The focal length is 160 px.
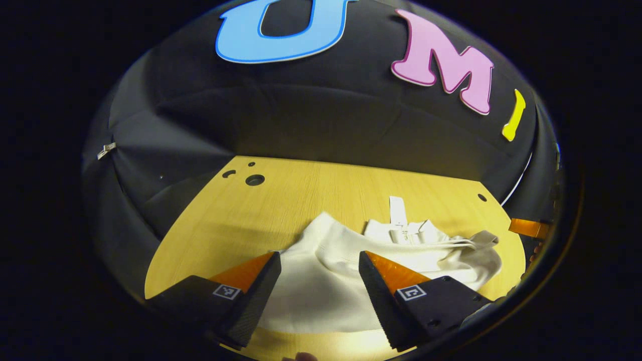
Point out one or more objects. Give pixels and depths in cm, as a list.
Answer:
- yellow wooden table (302,195): 37.4 cm
- white paper tag (398,211): 34.7 cm
- cream zip-neck pullover (351,260): 23.3 cm

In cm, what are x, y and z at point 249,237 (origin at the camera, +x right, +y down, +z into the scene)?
(-13.6, 11.5, 26.6)

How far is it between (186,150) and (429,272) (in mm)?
708

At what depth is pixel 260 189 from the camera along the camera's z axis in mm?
384

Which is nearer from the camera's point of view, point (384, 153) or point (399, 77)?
point (399, 77)

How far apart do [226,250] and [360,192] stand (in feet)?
1.112

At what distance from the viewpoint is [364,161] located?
18.41 inches

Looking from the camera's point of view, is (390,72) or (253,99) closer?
(390,72)

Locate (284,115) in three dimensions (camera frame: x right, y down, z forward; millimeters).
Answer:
(-90, -194, 355)

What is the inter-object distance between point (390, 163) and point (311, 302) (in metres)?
0.452

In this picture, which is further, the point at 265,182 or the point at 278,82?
the point at 265,182

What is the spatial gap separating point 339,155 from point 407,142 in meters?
0.201

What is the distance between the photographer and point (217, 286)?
61 mm

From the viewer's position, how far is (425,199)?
38.4cm

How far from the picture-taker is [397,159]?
0.437 m

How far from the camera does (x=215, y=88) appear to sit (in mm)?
266

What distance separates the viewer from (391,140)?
382mm

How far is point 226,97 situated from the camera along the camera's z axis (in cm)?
29.6
